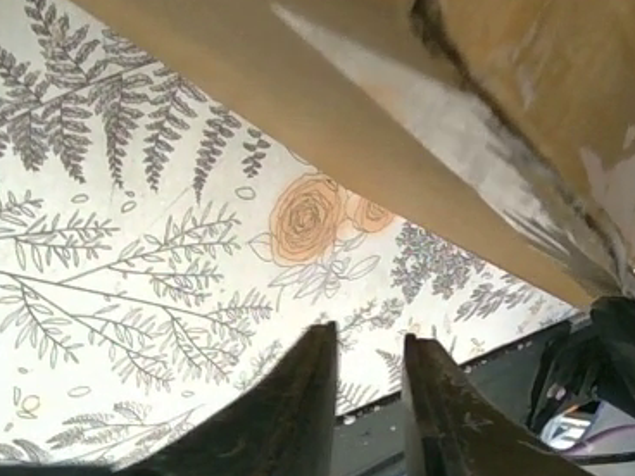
<question>From where this photo was taken, how far away is the point at (559, 366)? Reply in plain English.</question>
<answer>Measured from the camera, the point at (559, 366) is 0.519 meters away.</answer>
<question>What's the camera's distance to the point at (128, 197)? Reply in plain English.</question>
<answer>The photo places the point at (128, 197) at a depth of 0.245 meters.</answer>
<question>Tell me the depth offset from the point at (594, 231) to the point at (62, 456). Reply in plain English.</question>
<answer>The camera's distance to the point at (62, 456) is greater than its distance to the point at (594, 231) by 0.158 meters.</answer>
<question>Which object has the greater depth, the point at (442, 321) or the point at (432, 387)? Reply in plain English.</question>
<answer>From the camera's viewpoint, the farther of the point at (442, 321) and the point at (432, 387) is the point at (442, 321).</answer>
<question>how far away is the point at (565, 140) from the camera in this shot
Reply in plain English.</question>
<answer>The point at (565, 140) has a depth from the camera of 0.087 meters.</answer>
